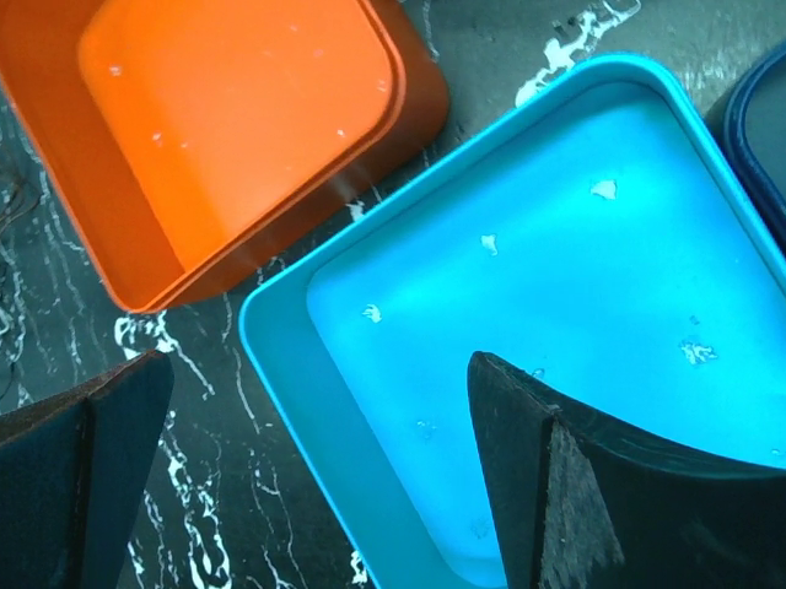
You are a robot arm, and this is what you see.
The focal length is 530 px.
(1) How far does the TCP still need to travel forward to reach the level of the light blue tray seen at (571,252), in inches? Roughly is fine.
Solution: 3 inches
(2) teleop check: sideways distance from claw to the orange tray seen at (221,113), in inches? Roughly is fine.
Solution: left by 2 inches
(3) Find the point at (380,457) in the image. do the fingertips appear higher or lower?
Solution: higher
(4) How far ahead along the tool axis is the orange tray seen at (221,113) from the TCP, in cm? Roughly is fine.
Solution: 18 centimeters
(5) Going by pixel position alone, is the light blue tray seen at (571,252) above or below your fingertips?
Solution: above
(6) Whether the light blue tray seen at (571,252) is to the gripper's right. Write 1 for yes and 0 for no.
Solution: 1
